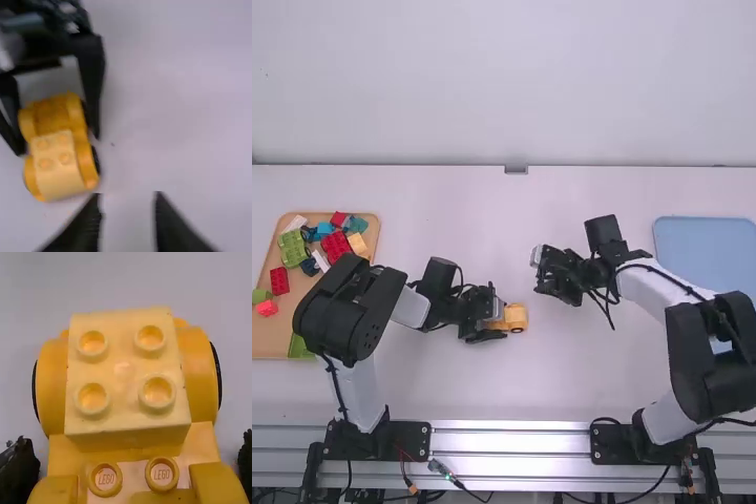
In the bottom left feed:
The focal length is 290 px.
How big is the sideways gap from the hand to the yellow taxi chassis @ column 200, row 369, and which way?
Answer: 2.0 centimetres to the right.
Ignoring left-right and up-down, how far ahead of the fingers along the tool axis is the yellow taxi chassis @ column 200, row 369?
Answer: Approximately 0.7 centimetres.
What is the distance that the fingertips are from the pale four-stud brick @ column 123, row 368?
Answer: Approximately 3.4 centimetres.
